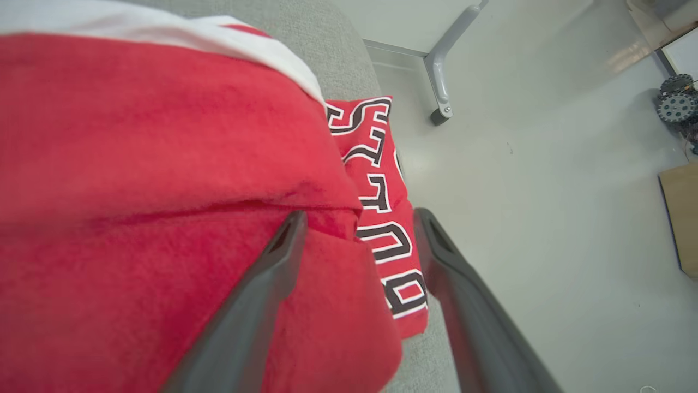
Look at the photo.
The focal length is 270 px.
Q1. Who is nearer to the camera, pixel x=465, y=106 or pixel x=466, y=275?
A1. pixel x=466, y=275

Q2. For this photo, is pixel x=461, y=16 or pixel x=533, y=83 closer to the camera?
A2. pixel x=461, y=16

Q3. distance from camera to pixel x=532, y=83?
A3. about 1.113 metres

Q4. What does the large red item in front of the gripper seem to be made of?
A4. Soft fabric

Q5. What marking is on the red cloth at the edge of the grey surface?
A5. It has large black letters outlined in white.

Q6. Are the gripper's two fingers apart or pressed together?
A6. Apart

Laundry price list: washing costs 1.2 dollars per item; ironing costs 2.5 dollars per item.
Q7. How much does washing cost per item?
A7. 1.2 dollars

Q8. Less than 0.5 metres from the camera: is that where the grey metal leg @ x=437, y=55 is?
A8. no

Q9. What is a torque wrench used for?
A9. It is used to tighten a bolt or nut to a set torque.

